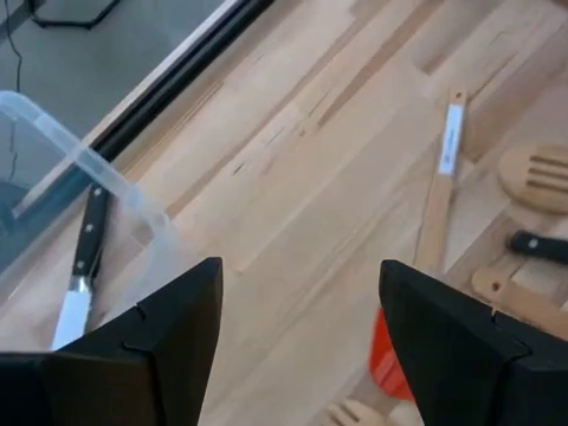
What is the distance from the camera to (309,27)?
1.369 ft

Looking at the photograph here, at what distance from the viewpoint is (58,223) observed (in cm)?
39.0

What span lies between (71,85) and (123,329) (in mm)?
1601

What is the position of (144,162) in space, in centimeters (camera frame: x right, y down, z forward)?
(-14.7, -5.3, 39.9)

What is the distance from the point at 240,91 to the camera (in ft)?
1.335

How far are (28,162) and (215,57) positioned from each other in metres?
0.221

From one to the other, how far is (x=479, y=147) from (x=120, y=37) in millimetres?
1447

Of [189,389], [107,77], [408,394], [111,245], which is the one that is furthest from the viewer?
[107,77]

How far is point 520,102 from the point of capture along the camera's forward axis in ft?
1.254

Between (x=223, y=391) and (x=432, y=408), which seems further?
(x=223, y=391)

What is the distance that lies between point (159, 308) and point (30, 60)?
1.762m

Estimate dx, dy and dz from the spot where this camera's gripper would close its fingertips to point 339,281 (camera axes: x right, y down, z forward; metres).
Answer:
(0.046, 0.043, 0.250)

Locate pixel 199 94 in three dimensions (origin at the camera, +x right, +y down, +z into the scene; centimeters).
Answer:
(-9.2, -12.8, 41.0)

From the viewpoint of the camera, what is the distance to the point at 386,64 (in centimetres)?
40.1

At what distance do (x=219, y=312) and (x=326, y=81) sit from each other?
0.347 meters

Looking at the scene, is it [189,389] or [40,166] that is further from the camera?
[40,166]

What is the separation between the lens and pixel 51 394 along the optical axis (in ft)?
0.117

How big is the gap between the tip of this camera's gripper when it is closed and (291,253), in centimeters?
25.9

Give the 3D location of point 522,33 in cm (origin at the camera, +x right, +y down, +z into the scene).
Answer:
(24.1, -18.1, 39.7)

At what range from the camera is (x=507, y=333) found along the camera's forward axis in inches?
2.61

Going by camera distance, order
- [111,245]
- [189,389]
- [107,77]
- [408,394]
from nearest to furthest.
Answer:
[189,389]
[408,394]
[111,245]
[107,77]

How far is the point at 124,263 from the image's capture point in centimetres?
37.7

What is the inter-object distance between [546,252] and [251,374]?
279mm

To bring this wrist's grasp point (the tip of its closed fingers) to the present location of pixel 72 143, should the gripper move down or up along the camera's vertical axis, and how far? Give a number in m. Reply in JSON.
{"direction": "up", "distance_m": 0.066}

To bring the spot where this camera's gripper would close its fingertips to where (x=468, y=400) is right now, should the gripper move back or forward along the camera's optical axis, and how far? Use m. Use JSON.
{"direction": "back", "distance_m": 0.041}

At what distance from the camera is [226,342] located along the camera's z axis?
1.164 ft

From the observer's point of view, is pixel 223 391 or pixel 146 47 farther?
pixel 146 47
